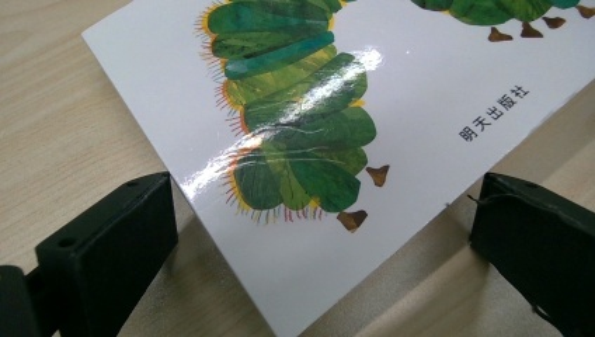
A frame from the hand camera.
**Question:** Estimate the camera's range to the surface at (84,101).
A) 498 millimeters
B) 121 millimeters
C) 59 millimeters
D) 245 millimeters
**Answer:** B

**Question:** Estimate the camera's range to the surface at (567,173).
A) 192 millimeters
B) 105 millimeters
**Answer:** B

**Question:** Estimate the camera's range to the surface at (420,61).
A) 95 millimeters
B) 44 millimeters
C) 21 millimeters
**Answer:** A

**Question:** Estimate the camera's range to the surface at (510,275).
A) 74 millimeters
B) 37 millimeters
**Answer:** A

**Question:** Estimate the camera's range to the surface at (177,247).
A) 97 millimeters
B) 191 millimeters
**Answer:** A

